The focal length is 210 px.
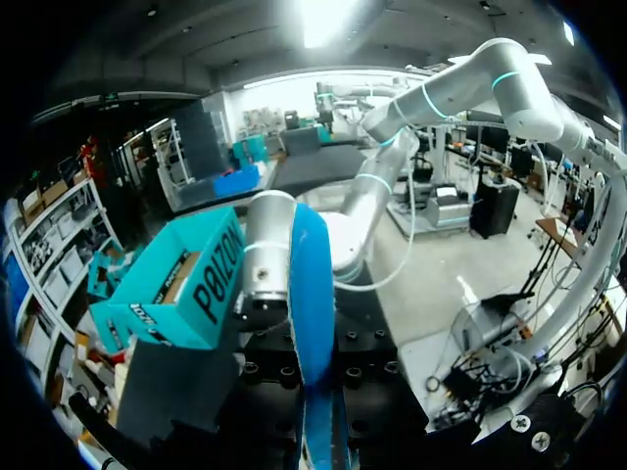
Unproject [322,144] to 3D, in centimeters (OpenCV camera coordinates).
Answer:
(4.3, -118.0, 235.4)

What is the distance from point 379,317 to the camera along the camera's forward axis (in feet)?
1.31

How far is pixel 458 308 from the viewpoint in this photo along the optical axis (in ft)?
3.59

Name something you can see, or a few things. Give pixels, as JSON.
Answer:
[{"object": "shoebox", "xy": [181, 279]}, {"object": "insole", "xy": [312, 295]}]

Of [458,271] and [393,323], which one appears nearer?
[393,323]

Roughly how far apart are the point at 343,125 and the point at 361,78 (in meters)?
1.39

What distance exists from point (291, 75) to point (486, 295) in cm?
524.2

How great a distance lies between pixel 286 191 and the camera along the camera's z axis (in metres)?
1.23

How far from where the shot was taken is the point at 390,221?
6.799 ft

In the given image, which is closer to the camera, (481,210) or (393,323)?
(393,323)

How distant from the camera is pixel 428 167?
2089 millimetres

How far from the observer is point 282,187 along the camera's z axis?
47.93 inches

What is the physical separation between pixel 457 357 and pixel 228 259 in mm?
1124

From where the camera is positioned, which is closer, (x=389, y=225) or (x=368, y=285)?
(x=368, y=285)

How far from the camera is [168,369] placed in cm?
31.4

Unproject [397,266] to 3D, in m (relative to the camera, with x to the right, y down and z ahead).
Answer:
(0.605, 0.204, 1.523)

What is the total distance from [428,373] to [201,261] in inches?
41.40

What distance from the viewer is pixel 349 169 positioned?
4.255 ft
